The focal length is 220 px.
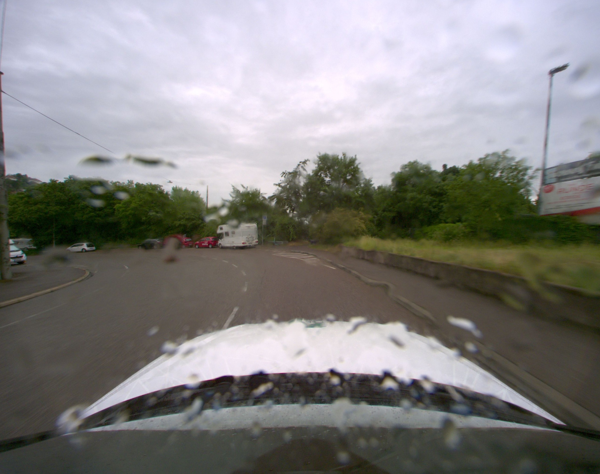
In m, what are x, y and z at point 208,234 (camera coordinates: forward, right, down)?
(34.23, -14.52, -0.12)

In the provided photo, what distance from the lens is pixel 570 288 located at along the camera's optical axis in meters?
3.37

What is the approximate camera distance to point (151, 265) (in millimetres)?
16337

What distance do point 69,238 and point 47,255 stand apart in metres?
4.60

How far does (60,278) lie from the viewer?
12239mm

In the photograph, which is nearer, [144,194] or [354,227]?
[354,227]

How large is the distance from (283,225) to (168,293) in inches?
845

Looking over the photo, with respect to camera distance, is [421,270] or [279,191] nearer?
[421,270]

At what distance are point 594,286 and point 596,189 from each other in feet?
44.2

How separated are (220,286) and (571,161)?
750 inches

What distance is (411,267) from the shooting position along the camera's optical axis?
793 cm

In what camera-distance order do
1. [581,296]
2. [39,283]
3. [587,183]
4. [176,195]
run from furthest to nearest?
1. [176,195]
2. [587,183]
3. [39,283]
4. [581,296]

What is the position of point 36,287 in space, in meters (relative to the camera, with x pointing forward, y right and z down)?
(9.13, -10.89, 2.09)

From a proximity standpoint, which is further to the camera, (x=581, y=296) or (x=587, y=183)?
(x=587, y=183)

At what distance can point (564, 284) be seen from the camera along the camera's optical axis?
3601 mm

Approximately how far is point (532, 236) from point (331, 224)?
12.8 meters

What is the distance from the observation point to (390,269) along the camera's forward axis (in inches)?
340

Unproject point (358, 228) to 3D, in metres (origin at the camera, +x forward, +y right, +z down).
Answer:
(17.78, 4.27, -0.58)

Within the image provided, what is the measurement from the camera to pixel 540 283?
12.4 feet

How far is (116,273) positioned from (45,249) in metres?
49.3

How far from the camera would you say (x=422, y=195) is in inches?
924

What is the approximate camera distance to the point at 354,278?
7.61 m

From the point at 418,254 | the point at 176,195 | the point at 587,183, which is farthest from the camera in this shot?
the point at 176,195
